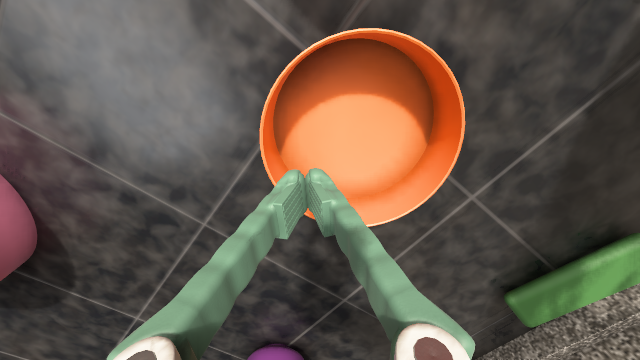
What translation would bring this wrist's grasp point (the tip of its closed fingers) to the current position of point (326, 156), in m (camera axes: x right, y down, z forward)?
(0.020, -0.045, 0.228)

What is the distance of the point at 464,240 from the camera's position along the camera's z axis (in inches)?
19.44

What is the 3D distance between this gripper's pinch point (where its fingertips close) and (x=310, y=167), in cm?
23.8

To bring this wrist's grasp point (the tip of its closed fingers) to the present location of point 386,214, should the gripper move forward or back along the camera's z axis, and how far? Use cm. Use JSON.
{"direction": "forward", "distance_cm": 20.0}

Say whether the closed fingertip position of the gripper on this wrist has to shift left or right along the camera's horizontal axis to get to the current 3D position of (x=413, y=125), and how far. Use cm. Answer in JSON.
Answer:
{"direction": "right", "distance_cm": 15.7}

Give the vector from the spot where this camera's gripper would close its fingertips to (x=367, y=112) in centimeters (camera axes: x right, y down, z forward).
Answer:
(8.3, -11.0, 19.6)

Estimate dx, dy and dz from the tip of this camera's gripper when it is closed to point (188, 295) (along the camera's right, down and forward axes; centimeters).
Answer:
(-3.7, 3.5, -9.1)

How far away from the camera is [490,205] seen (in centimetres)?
45.6

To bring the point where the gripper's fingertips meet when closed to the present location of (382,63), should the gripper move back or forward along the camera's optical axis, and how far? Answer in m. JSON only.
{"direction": "forward", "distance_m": 0.165}

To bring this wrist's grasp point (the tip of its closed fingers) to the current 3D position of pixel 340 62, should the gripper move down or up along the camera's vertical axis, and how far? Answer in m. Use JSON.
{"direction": "up", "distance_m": 0.171}

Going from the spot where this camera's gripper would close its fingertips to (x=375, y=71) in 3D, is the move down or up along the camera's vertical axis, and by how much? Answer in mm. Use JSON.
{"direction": "up", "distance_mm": 161}

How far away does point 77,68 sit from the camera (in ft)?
1.129

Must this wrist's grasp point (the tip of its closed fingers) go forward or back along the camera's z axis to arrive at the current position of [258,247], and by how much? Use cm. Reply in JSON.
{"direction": "back", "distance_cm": 5.5}

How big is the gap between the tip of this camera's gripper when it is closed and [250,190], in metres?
0.285

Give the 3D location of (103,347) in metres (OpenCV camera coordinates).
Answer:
(-0.578, 0.447, 0.647)

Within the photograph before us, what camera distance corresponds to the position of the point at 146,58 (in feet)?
1.114

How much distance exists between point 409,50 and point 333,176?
0.704ft

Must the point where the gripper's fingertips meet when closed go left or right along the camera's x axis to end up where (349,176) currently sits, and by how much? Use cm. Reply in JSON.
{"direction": "right", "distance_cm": 6.1}

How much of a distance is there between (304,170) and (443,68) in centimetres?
24.4

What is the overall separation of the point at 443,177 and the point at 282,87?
10.31 inches
